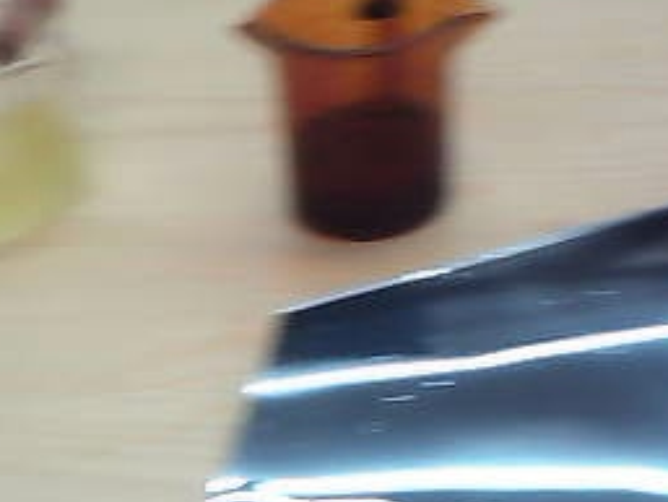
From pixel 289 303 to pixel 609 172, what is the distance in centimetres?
11.1

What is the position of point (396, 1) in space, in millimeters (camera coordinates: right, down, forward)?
(18, -74, 363)

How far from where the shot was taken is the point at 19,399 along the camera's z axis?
1.019ft

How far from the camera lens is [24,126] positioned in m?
0.397

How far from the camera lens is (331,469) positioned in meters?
0.264

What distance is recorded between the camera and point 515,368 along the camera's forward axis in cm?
27.2

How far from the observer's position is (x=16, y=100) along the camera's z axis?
0.400 m

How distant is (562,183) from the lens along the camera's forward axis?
37.4 centimetres

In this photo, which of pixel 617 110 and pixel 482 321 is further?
pixel 617 110

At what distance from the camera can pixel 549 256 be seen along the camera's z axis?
11.01 inches

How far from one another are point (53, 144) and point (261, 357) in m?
0.129

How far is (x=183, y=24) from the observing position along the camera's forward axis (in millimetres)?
500

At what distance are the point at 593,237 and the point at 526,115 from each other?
0.137 metres

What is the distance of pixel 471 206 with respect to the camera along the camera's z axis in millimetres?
368

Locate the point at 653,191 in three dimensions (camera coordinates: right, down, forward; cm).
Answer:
(9.4, -1.7, 36.5)

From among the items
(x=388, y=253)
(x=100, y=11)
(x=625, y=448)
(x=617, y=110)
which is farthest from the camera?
(x=100, y=11)

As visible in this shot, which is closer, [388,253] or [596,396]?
[596,396]

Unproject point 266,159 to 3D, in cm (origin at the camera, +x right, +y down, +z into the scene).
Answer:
(-2.3, -3.1, 40.3)

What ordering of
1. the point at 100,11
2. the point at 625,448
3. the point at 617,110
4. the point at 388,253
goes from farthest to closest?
1. the point at 100,11
2. the point at 617,110
3. the point at 388,253
4. the point at 625,448

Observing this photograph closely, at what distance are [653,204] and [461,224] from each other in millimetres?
56

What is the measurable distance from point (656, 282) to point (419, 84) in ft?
0.319

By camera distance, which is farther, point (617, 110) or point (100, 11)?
point (100, 11)

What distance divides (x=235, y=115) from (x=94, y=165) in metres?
0.055
